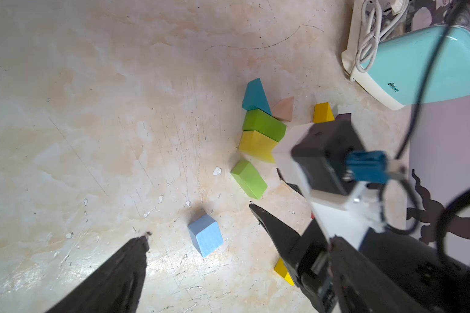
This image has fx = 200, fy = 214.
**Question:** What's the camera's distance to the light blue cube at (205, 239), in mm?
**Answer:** 244mm

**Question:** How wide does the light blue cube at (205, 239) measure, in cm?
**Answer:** 3.6cm

